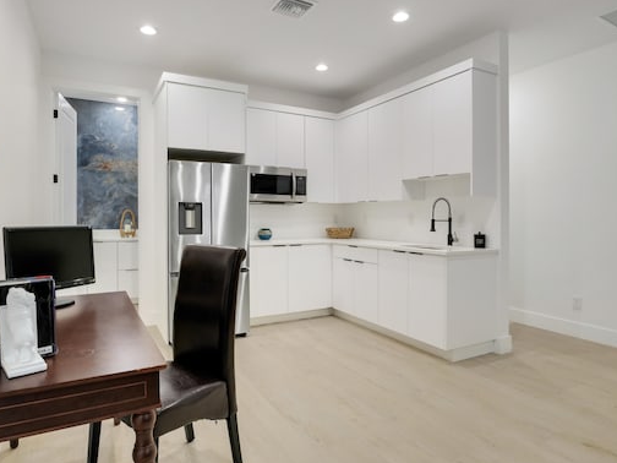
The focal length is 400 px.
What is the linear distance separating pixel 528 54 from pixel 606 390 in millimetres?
3062

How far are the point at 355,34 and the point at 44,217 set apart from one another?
3.36 metres

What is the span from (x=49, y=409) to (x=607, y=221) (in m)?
4.42

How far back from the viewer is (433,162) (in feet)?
12.3

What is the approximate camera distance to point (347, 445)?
7.00 feet

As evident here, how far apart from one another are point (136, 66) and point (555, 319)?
201 inches

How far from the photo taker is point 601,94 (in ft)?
12.5

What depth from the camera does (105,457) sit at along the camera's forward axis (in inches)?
79.6

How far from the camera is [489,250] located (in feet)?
11.5

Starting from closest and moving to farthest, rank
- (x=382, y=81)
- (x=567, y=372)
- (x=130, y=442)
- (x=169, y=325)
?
(x=130, y=442)
(x=567, y=372)
(x=169, y=325)
(x=382, y=81)

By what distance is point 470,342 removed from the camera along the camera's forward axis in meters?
3.44

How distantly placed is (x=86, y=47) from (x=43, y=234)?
2660 millimetres

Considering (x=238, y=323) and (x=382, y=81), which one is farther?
(x=382, y=81)

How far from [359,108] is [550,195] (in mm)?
2227

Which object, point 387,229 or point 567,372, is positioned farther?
point 387,229

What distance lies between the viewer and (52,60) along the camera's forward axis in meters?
3.89

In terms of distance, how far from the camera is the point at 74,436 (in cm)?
222

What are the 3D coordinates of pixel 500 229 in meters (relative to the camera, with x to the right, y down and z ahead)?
(1.67, -0.02, 3.56)

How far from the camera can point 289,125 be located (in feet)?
15.7

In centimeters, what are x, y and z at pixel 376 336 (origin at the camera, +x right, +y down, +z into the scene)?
(68, 104, 405)

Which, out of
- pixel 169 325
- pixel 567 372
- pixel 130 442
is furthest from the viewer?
pixel 169 325

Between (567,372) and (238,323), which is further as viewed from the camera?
(238,323)

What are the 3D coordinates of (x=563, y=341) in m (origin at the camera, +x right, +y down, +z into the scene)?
(2.42, 1.04, 3.89)
